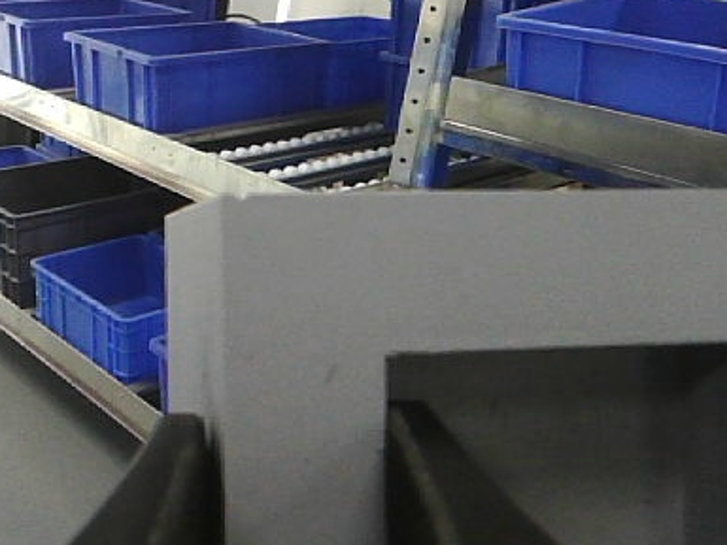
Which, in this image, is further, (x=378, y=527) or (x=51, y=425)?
(x=51, y=425)

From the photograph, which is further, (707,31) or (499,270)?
(707,31)

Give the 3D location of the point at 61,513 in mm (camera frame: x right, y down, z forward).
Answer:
(-606, 486, 1858)

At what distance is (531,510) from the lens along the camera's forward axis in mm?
139

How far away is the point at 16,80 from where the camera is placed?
84.66 inches

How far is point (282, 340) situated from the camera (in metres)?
0.117

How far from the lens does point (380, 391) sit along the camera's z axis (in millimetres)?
121

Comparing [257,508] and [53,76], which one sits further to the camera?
[53,76]

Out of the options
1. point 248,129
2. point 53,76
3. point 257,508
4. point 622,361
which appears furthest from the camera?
point 53,76

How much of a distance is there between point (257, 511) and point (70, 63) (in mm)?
2178

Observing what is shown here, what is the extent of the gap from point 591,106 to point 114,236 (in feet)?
4.630

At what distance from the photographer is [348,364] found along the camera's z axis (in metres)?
0.119

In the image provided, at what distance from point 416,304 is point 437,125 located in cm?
139.0

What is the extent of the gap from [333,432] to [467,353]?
0.084 ft

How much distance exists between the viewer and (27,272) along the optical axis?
2215 millimetres

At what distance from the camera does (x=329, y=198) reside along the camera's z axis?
0.120 meters

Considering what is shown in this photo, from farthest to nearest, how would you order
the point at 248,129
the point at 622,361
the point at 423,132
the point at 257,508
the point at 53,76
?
1. the point at 53,76
2. the point at 248,129
3. the point at 423,132
4. the point at 622,361
5. the point at 257,508

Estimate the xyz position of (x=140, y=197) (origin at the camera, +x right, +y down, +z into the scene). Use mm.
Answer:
(-569, -192, 2347)

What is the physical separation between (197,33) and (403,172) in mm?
794

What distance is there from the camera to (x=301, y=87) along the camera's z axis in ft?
6.522

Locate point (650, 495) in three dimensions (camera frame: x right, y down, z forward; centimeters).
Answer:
(4.2, 3.3, 14.4)

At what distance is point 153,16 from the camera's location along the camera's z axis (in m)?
2.263

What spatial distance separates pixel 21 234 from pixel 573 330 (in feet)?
7.247
